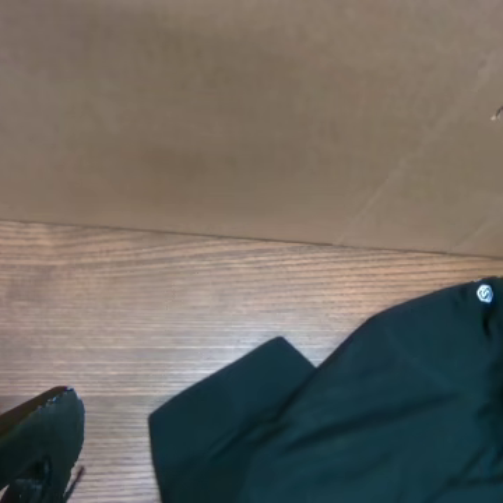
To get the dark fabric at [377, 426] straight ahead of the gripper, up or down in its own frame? Down.
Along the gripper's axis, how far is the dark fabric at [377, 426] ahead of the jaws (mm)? About 250 millimetres.
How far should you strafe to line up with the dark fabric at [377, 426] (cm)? Right: 7.4 centimetres.
